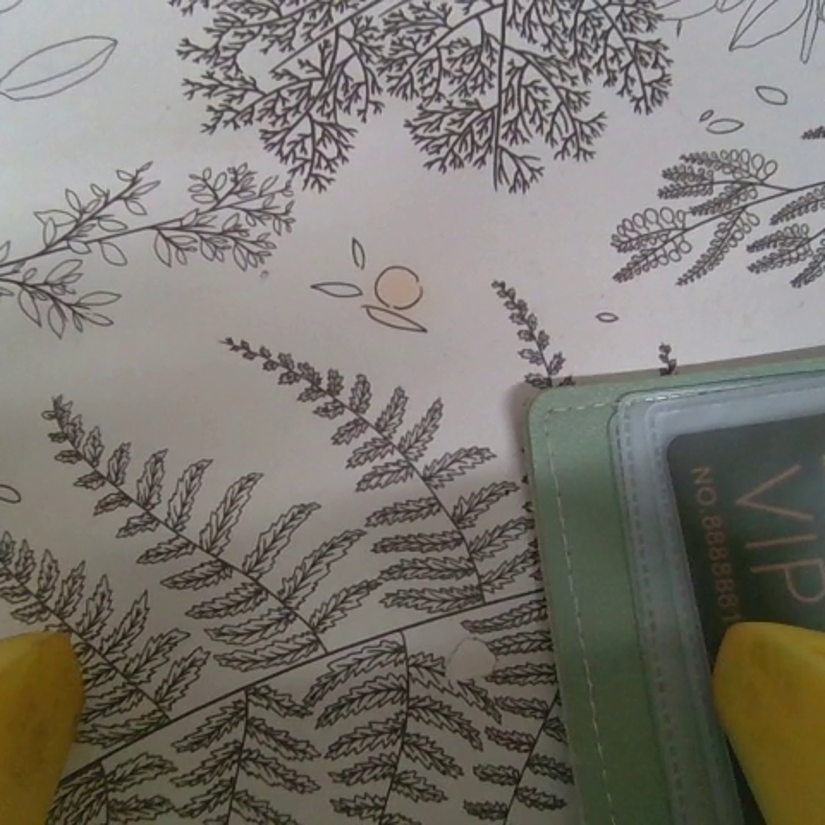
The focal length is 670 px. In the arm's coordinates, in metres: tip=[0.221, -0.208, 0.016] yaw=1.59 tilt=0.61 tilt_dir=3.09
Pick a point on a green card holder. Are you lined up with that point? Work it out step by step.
Green card holder: pixel (626, 765)
Spot straight below the gripper: (408, 650)
Offset right in the image ~ 0.032 m
Offset up in the image ~ -0.017 m
Image right, in the arm's axes = (cos(yaw), sin(yaw)) = (cos(1.59), sin(1.59)) = (-0.019, 1.000)
Image up, in the arm's axes = (-sin(yaw), cos(yaw)) = (-1.000, -0.019)
Move = offset right * image right + offset up * image up = 0.032 * (-0.019, 1.000) + (-0.017) * (-1.000, -0.019) = (0.016, 0.032) m
Target = tip + move = (0.221, -0.208) + (0.016, 0.032) = (0.237, -0.176) m
Distance to move = sqrt(0.016**2 + 0.032**2) = 0.036 m
Lined up (within 0.02 m)? 0.036 >= 0.02, so no
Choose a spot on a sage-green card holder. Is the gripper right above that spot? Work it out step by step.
Sage-green card holder: pixel (707, 502)
Spot straight below the gripper: (408, 650)
Offset right in the image ~ 0.044 m
Offset up in the image ~ 0.021 m
Image right, in the arm's axes = (cos(yaw), sin(yaw)) = (cos(1.59), sin(1.59)) = (-0.019, 1.000)
Image up, in the arm's axes = (-sin(yaw), cos(yaw)) = (-1.000, -0.019)
Move = offset right * image right + offset up * image up = 0.044 * (-0.019, 1.000) + 0.021 * (-1.000, -0.019) = (-0.022, 0.044) m
Target = tip + move = (0.221, -0.208) + (-0.022, 0.044) = (0.199, -0.164) m
Distance to move = sqrt((-0.022)**2 + 0.044**2) = 0.049 m
Lined up (within 0.02 m)? 0.049 >= 0.02, so no
